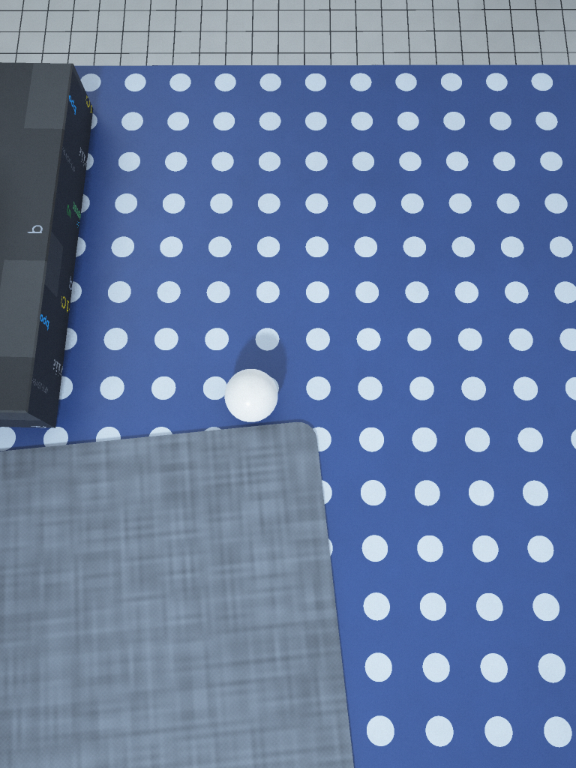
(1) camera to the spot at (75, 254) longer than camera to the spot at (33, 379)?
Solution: yes
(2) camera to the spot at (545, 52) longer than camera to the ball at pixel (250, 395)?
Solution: yes
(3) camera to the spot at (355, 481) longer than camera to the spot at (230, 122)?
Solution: no
